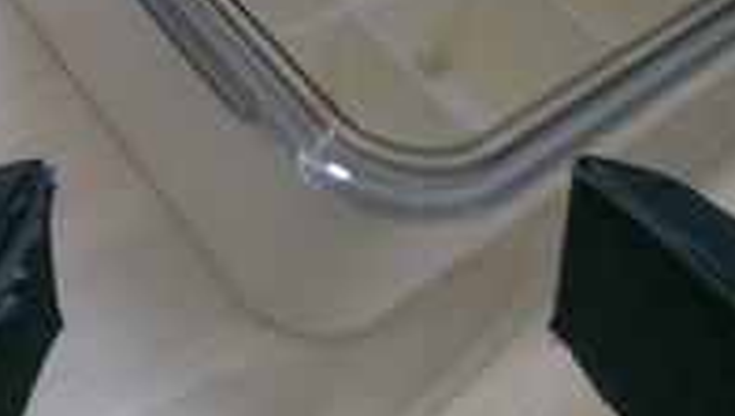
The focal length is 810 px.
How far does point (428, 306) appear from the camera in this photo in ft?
0.749

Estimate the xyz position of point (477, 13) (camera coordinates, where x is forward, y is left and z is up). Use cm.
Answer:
(25.7, -3.3, 6.1)

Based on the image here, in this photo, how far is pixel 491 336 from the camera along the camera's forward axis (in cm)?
22.9

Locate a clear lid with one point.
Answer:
[632, 31]

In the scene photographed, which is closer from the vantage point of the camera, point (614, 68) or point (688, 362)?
point (688, 362)

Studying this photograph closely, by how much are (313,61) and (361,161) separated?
0.259 ft

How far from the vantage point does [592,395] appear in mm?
228

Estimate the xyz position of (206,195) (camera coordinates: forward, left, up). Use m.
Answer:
(0.192, 0.039, 0.003)

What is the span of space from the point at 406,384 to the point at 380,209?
0.275ft

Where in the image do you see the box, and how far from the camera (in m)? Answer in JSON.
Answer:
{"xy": [187, 139], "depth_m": 0.185}

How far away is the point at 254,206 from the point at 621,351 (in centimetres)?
9.6

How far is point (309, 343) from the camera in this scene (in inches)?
8.33

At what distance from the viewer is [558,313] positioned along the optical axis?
0.109 m

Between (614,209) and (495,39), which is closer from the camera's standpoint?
(614,209)

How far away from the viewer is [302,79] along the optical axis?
0.483 feet

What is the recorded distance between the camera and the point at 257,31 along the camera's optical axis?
0.150m

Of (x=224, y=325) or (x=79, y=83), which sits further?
(x=79, y=83)

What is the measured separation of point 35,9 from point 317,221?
0.428ft

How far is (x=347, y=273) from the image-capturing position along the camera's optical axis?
17.6 centimetres
